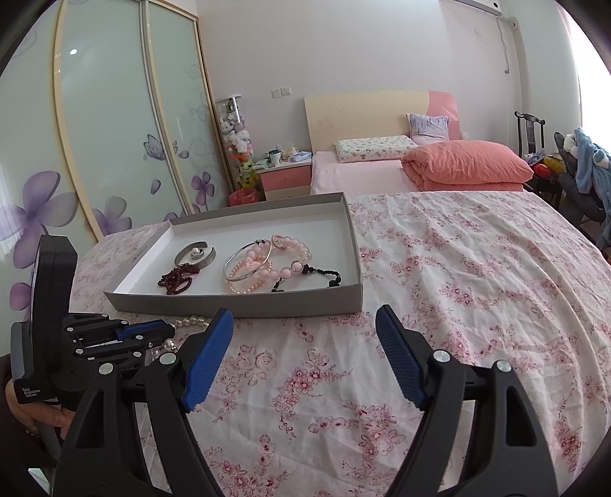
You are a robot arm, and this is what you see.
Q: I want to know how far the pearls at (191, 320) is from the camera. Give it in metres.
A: Roughly 0.215 m.
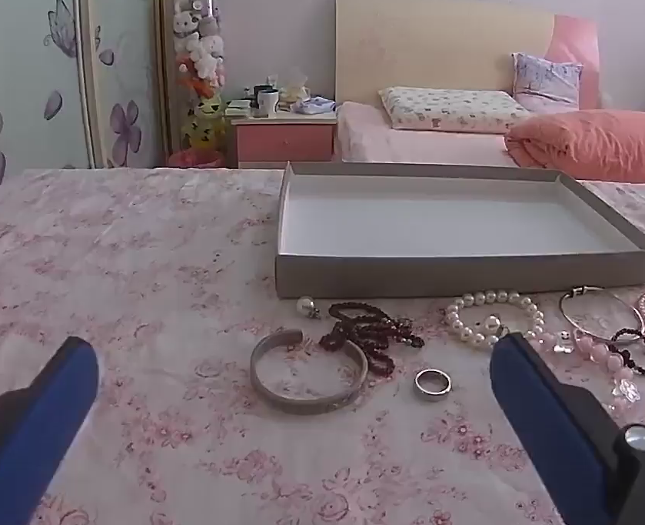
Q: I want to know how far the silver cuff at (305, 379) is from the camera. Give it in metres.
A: Roughly 0.265 m.
